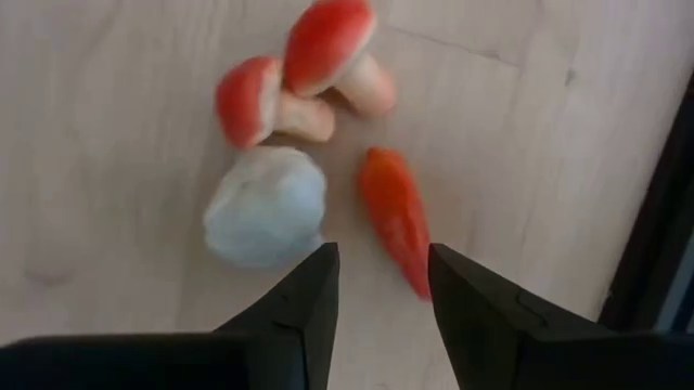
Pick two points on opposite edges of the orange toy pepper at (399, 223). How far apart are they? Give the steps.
Actual span ≈ 1.6 cm
Edge pixels: (378, 232), (424, 214)
Span in the image = √((424 − 378)² + (232 − 214)²) = 49 px
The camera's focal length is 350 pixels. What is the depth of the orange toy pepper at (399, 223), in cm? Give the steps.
Distance from the camera = focal length × actual span / span in the image = 350 × 1.6 / 49 = 11.4 cm
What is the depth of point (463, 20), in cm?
11.1
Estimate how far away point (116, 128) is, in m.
0.104
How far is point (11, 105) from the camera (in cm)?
9.9
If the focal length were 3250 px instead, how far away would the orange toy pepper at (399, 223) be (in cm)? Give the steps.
Distance from the camera = focal length × actual span / span in the image = 3250 × 1.6 / 49 = 106.1 cm
